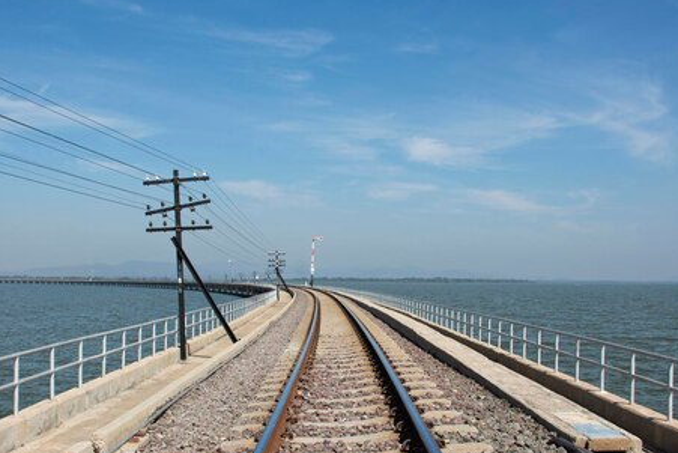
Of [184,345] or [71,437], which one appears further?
[184,345]

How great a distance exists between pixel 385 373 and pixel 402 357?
3.88 m

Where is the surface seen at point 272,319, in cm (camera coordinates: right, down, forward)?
(-320, 452, 3644)

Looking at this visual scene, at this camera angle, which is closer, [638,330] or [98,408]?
[98,408]

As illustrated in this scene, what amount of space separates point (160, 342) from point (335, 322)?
15914mm

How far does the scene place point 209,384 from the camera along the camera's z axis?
597 inches

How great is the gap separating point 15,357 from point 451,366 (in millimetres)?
10276

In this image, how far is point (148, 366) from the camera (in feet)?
57.2

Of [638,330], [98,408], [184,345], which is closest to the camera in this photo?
[98,408]

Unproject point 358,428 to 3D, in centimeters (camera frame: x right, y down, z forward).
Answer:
(26, 266, 993)

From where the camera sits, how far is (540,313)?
264 feet

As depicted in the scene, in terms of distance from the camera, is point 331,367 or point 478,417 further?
point 331,367

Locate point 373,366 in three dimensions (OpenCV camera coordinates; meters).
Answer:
(0.80, 3.24, 17.47)

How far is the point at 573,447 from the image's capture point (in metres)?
8.50

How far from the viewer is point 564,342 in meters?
43.3

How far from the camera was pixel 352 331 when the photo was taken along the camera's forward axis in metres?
29.7

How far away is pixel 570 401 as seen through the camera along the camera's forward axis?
1263 centimetres

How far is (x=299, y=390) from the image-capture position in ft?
43.9

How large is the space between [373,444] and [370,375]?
6865mm

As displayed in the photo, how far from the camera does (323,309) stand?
163 feet

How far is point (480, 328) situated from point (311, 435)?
14.4m

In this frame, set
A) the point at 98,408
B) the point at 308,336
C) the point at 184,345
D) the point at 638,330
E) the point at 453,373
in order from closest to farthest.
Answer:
the point at 98,408, the point at 453,373, the point at 184,345, the point at 308,336, the point at 638,330

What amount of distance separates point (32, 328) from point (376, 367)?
172 ft
